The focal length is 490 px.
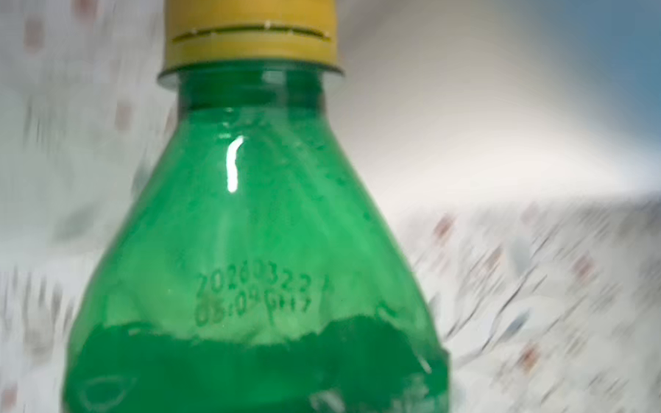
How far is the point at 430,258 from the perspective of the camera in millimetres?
354

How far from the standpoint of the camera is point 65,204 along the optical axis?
239 millimetres

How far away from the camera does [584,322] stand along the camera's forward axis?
0.420 meters

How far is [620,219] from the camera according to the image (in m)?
0.458

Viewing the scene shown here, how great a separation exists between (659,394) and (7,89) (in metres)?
0.510

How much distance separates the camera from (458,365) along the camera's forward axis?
0.355 meters

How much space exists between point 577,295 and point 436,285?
0.135m

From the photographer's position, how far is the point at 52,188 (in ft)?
0.775

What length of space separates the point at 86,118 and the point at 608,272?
40.9 cm

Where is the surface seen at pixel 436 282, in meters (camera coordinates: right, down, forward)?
(0.068, 0.045, 0.353)

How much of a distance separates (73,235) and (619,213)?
0.426 metres

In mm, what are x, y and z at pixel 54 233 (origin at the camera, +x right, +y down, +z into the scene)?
(-139, 12, 236)

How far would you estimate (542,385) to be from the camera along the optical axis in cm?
39.0

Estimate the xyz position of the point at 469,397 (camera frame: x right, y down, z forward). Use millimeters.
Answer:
(87, 114, 356)

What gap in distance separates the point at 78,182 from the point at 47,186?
15mm

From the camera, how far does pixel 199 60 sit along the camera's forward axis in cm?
8.2

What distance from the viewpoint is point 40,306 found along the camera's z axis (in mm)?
230

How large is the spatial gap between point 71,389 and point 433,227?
305 mm
